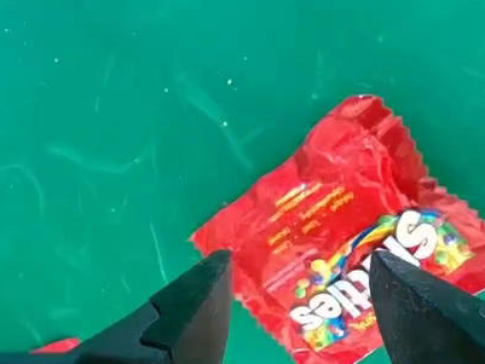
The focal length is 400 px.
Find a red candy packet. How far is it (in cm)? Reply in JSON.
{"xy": [352, 201], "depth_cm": 12.5}
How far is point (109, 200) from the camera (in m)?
0.157
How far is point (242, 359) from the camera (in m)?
0.158
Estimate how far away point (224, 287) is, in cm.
9.1
